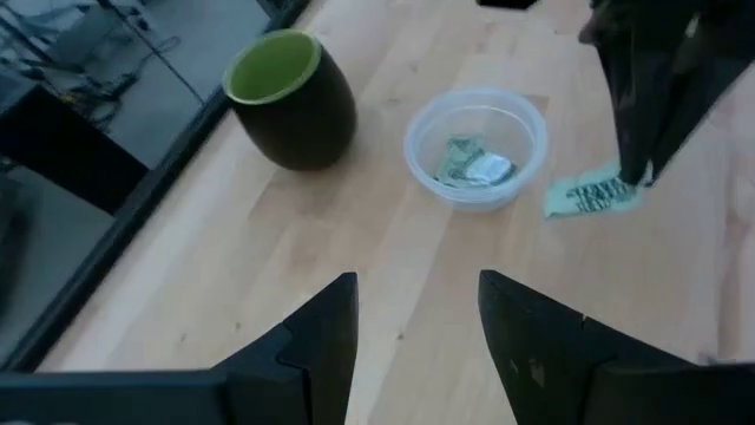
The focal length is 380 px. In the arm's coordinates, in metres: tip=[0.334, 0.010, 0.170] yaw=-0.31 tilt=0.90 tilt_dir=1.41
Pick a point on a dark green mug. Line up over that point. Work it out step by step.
Dark green mug: at (290, 97)
Spot straight below the gripper: (443, 377)
Offset right in the image ≈ -0.096 m
Offset up in the image ≈ 0.189 m
Image right, in the arm's axes = (cos(yaw), sin(yaw)) = (cos(-0.31), sin(-0.31)) = (0.952, -0.305)
Image up, in the arm's axes = (-sin(yaw), cos(yaw)) = (0.305, 0.952)
Move = offset right × image right + offset up × image up = -0.096 × (0.952, -0.305) + 0.189 × (0.305, 0.952) = (-0.034, 0.209) m
Target = tip + move = (0.334, 0.010) + (-0.034, 0.209) = (0.300, 0.219) m
Length of the move = √((-0.034)² + 0.209²) = 0.212 m
Already lined up (within 0.02 m)? 0.212 ≥ 0.02, so no
